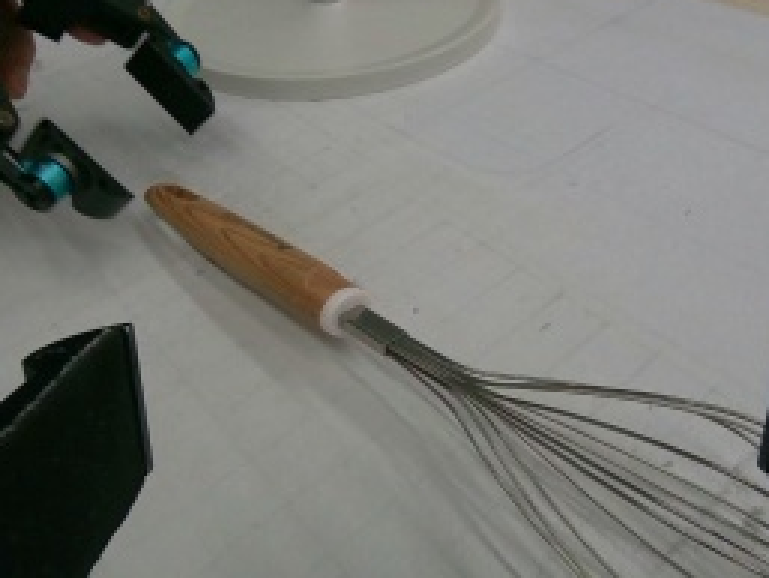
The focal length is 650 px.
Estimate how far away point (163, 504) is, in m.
0.181
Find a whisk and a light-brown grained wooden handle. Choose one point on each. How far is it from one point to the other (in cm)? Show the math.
Whisk: pixel (671, 531), depth: about 16.6 cm
Light-brown grained wooden handle: pixel (273, 268), depth: about 21.5 cm
Gap across the image: about 13.1 cm
Depth gap = 21.5 - 16.6 = 4.9 cm
Total distance = sqrt(gap across the image^2 + depth gap^2) = sqrt(13.1^2 + 4.9^2) = 14.0 cm
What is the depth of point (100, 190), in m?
0.236
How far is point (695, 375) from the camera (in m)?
0.200
